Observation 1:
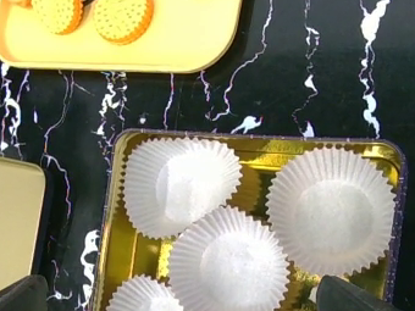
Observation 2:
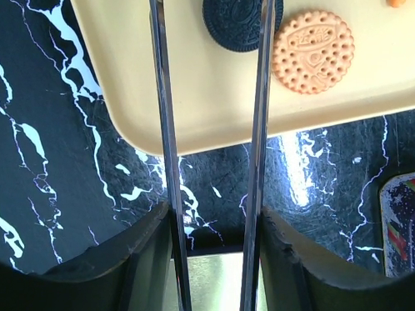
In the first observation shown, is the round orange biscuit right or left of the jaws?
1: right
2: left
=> 2
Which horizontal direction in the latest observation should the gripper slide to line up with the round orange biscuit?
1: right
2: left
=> 1
